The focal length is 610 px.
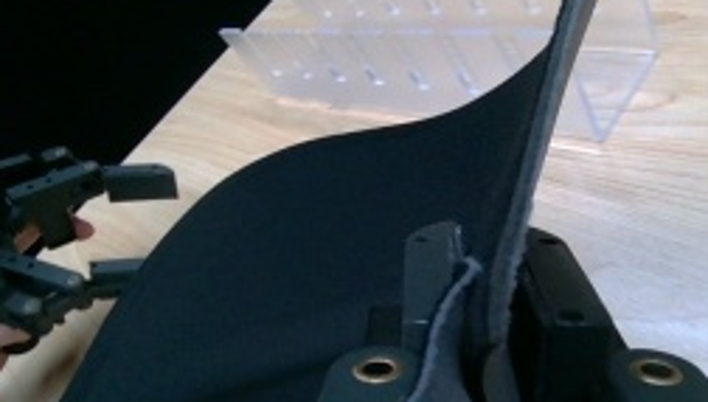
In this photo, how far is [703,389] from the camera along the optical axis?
6.5 cm

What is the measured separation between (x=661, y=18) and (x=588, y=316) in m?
0.300

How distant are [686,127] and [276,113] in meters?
0.310

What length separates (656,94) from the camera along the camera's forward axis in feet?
0.941

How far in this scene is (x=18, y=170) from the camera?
14.31 inches

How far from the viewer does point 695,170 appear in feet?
0.812

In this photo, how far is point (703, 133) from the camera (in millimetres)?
257

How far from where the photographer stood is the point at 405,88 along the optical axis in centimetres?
36.3

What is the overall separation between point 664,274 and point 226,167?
0.342 meters

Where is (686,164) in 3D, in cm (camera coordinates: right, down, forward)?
(14.5, -1.6, 25.2)

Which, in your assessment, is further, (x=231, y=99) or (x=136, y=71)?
(x=136, y=71)

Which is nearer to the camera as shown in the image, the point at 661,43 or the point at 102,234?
the point at 661,43

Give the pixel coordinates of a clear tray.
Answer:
(456, 35)

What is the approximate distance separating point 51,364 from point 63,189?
0.152m

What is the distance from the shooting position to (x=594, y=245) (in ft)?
0.827

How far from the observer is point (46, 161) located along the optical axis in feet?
1.216

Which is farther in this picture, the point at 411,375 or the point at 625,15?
the point at 625,15

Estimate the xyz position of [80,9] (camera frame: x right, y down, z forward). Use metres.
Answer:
(-0.352, -0.246, 0.869)
